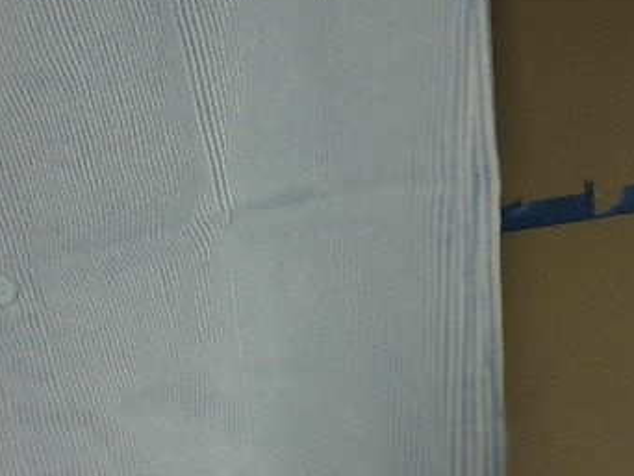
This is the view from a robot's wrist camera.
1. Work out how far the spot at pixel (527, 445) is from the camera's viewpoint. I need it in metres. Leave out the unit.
0.324
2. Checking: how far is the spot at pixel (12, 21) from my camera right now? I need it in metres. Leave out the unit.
0.298
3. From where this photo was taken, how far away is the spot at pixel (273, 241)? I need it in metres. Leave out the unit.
0.292
